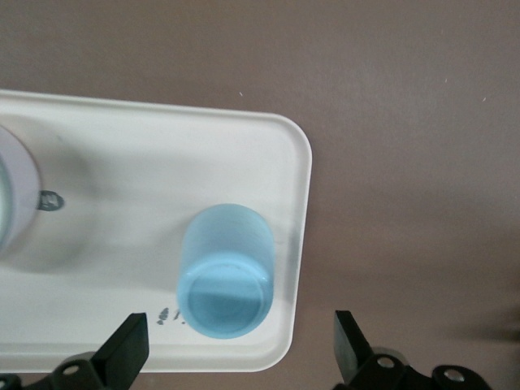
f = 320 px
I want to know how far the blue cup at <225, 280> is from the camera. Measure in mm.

173

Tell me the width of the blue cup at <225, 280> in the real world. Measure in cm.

5.5

